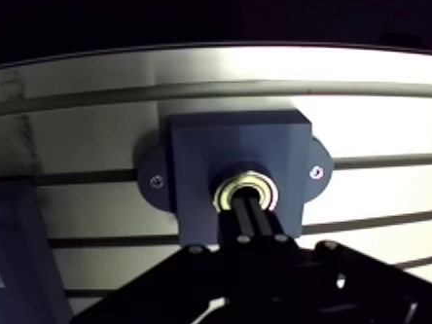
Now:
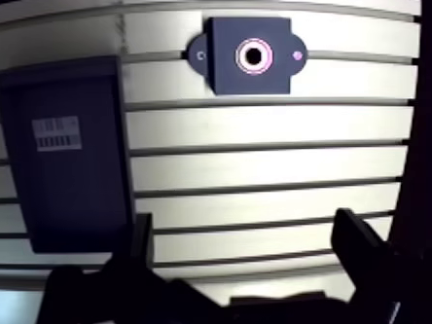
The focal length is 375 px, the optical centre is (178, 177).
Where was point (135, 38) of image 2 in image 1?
[50, 151]
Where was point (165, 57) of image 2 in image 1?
[101, 178]
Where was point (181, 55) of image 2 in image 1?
[127, 176]
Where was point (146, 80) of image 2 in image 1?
[74, 209]
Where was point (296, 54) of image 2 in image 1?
[315, 171]
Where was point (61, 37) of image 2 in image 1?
out of view
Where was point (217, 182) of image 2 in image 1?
out of view
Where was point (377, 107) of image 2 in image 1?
[417, 223]
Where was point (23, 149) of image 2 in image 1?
out of view
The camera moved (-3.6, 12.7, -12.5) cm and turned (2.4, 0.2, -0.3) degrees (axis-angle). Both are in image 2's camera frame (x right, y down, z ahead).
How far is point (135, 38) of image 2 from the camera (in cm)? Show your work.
In image 1: (50, 151)
Lens distortion: too large to triangulate
Estimated depth: about 34.2 cm
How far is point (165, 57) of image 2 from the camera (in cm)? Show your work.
In image 1: (101, 178)
Lens distortion: small
Without the rotation = (101, 178) rotated by (-2.4, -0.2, 0.3) degrees = (100, 193)
Shift in y = 193 - 57 = 136 px
Pixels from centre = 193 - 177 = 16 px
Depth = (focal length * move down - pixels from centre * move ahead) / shift = (375 * 12.7 - 16 * (-12.5)) / 136 = (4762.5 - (-200)) / 136 = 4962.5 / 136 = 36.5 cm
